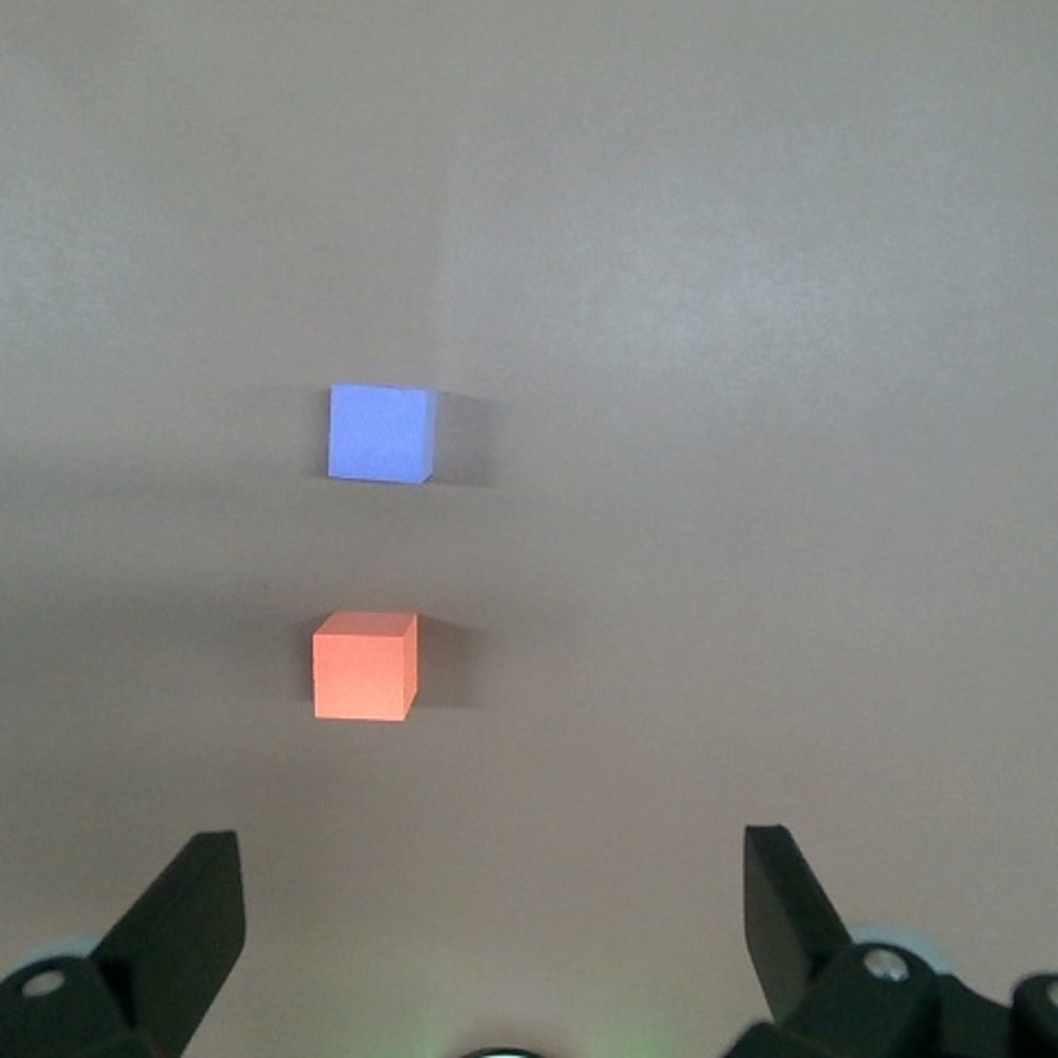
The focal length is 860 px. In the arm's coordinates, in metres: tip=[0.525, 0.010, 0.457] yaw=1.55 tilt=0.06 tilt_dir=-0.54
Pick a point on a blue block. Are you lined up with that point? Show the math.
Blue block: pixel (380, 424)
Where the gripper would land: (548, 505)
Offset right in the picture ≈ -0.106 m
Offset up in the picture ≈ 0.064 m
Picture right, in the arm's axes = (cos(yaw), sin(yaw)) = (cos(1.55), sin(1.55)) = (0.021, 1.000)
Picture up, in the arm's axes = (-sin(yaw), cos(yaw)) = (-1.000, 0.021)
Move = offset right · picture right + offset up · picture up = -0.106 · (0.021, 1.000) + 0.064 · (-1.000, 0.021) = (-0.066, -0.105) m
New position = tip + move = (0.525, 0.010) + (-0.066, -0.105) = (0.459, -0.095) m
Length of the move = √((-0.066)² + (-0.105)²) = 0.124 m
Lined up (within 0.02 m)? 0.124 ≥ 0.02, so no
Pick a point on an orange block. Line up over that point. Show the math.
Orange block: pixel (364, 651)
Where the gripper would land: (548, 505)
Offset right in the picture ≈ -0.125 m
Offset up in the picture ≈ -0.090 m
Picture right, in the arm's axes = (cos(yaw), sin(yaw)) = (cos(1.55), sin(1.55)) = (0.021, 1.000)
Picture up, in the arm's axes = (-sin(yaw), cos(yaw)) = (-1.000, 0.021)
Move = offset right · picture right + offset up · picture up = -0.125 · (0.021, 1.000) + (-0.090) · (-1.000, 0.021) = (0.087, -0.127) m
New position = tip + move = (0.525, 0.010) + (0.087, -0.127) = (0.612, -0.117) m
Length of the move = √(0.087² + (-0.127)²) = 0.154 m
Lined up before moving (within 0.02 m)? 0.154 ≥ 0.02, so no
